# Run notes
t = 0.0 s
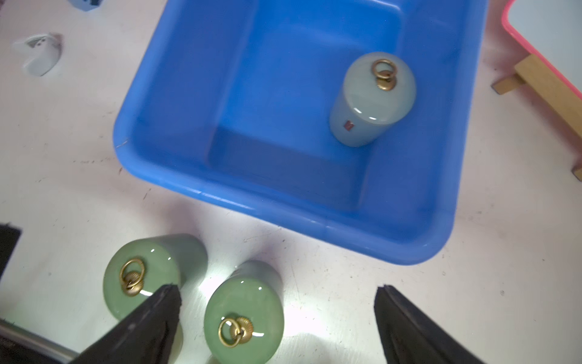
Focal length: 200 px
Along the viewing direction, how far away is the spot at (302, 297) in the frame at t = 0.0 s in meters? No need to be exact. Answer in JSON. {"answer_m": 0.28}
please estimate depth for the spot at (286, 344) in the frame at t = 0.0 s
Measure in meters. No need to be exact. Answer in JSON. {"answer_m": 0.27}
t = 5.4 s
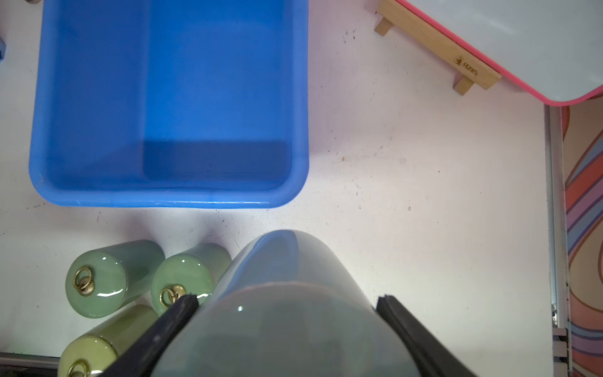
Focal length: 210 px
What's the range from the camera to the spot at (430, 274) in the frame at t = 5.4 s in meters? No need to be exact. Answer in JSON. {"answer_m": 0.33}
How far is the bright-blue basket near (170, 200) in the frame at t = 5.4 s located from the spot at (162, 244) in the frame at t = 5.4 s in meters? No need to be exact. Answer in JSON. {"answer_m": 0.16}
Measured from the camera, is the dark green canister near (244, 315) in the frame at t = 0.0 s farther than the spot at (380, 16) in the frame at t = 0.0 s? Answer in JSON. {"answer": false}
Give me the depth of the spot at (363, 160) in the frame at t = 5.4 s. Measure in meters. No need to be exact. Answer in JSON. {"answer_m": 0.35}
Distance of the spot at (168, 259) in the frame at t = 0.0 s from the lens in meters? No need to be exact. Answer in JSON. {"answer_m": 0.21}
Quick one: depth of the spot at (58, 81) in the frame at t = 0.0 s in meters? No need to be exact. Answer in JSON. {"answer_m": 0.34}
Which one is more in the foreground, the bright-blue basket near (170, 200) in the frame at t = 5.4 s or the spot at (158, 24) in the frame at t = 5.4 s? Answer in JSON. {"answer": "bright-blue basket near (170, 200) in the frame at t = 5.4 s"}
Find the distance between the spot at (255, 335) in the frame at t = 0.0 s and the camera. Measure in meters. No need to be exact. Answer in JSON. {"answer_m": 0.19}
